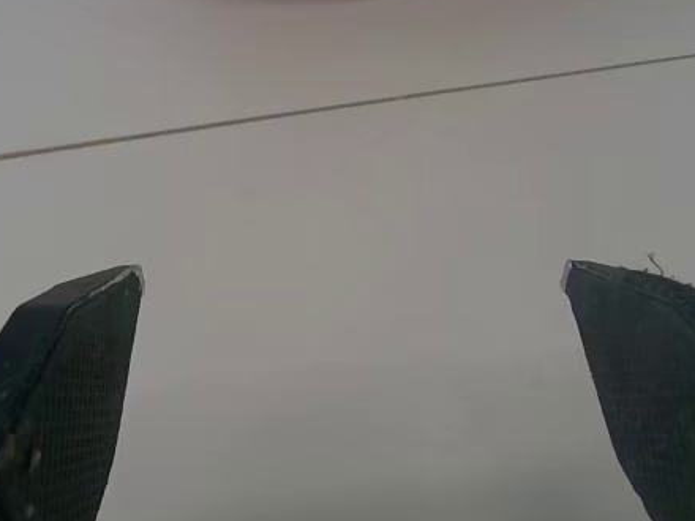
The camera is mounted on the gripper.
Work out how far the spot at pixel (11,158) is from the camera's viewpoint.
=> 23.1 cm
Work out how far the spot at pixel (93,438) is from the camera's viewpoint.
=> 7.5 cm
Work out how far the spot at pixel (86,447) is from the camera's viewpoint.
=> 7.2 cm
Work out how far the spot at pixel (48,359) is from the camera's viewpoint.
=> 6.5 cm
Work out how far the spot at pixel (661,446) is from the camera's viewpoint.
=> 7.8 cm
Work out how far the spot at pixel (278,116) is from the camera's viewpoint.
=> 22.9 cm
